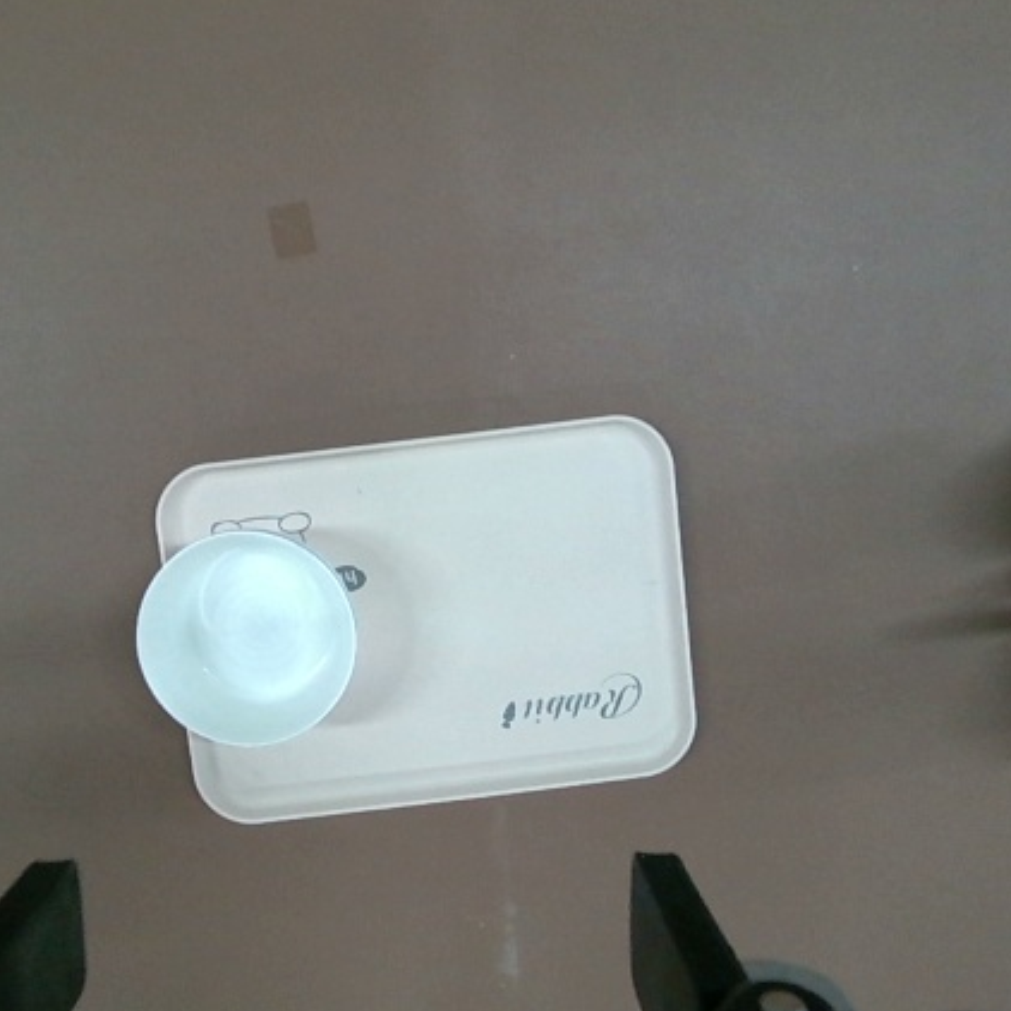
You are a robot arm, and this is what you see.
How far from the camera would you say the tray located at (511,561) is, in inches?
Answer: The camera is 21.8 inches from the tray located at (511,561).
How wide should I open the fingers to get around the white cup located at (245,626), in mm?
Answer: 119 millimeters wide.
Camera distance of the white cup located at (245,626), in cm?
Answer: Somewhere near 54.1 centimeters.
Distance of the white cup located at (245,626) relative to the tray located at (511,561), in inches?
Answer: They're about 6.3 inches apart.
